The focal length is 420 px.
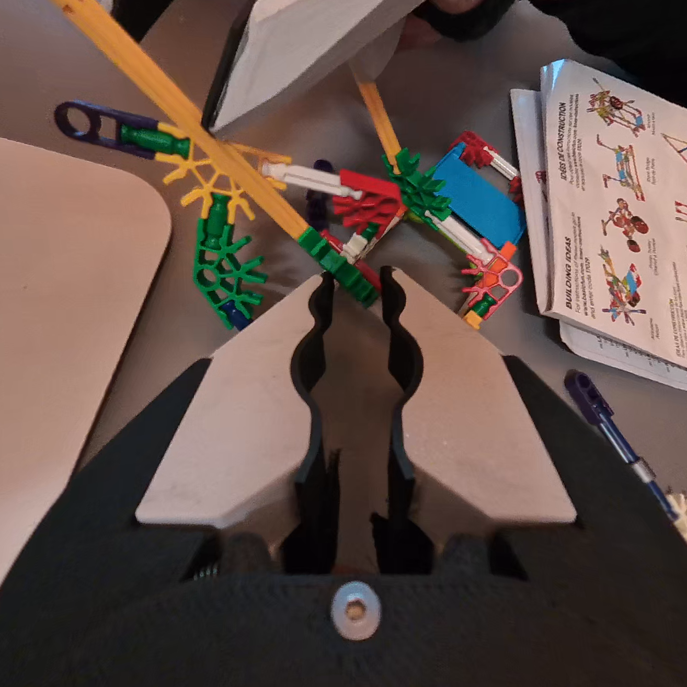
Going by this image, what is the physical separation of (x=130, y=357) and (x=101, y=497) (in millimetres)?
102

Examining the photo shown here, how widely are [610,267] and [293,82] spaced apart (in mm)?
187

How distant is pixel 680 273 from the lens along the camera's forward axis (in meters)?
0.215

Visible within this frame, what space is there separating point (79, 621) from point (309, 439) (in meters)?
0.038

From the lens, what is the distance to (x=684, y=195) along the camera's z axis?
0.237m

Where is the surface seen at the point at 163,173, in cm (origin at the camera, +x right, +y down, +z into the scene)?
(-8.2, -7.9, 19.1)

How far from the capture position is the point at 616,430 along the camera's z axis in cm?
18.5

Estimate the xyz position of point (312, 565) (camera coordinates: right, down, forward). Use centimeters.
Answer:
(-1.0, 7.5, 14.8)

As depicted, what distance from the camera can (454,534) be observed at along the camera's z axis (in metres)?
0.069

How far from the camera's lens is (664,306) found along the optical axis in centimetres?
20.6

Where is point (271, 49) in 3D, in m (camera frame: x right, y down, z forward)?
(-0.016, -0.065, 0.089)

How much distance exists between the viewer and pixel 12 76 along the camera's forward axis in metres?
0.192

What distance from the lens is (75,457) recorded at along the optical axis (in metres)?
0.142

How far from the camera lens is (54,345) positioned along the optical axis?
153 mm

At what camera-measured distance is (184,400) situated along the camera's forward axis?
0.086 m
